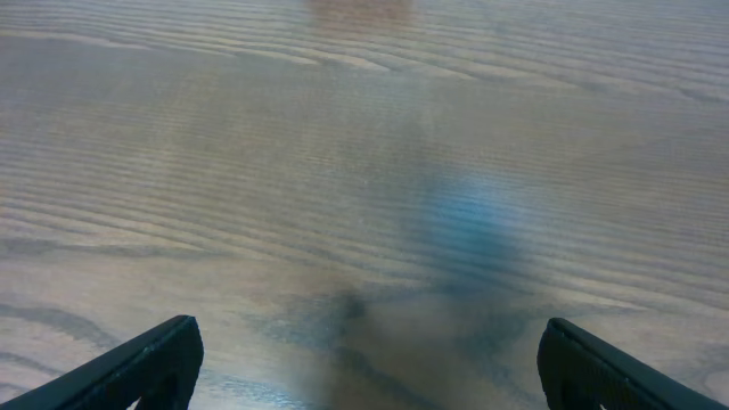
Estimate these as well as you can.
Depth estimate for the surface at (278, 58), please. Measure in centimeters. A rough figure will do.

32cm

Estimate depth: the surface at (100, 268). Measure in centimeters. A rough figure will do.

23cm

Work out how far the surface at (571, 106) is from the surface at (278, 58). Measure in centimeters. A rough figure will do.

25cm

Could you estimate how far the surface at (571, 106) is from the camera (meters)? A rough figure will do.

0.29m

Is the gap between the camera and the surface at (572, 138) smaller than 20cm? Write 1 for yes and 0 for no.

0

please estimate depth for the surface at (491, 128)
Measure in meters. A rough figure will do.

0.28m

